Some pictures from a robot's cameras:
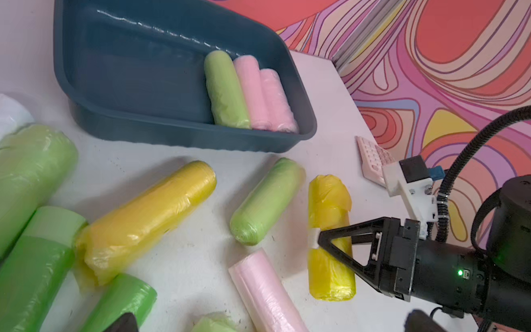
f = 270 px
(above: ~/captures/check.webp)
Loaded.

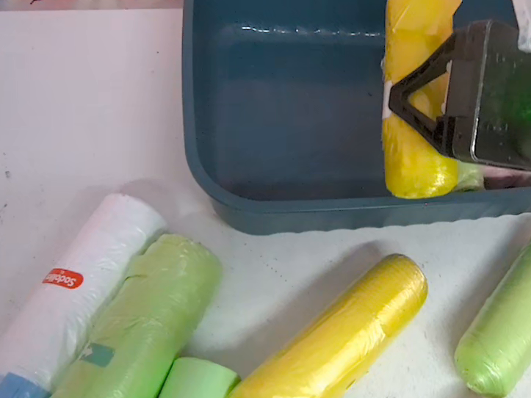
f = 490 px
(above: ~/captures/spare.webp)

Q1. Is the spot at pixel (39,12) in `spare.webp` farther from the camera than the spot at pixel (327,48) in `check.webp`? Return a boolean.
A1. False

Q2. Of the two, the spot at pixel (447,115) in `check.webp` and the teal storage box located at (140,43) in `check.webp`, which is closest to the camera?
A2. The teal storage box located at (140,43) in `check.webp`

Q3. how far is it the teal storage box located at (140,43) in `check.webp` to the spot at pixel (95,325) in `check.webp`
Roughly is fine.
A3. 367 mm

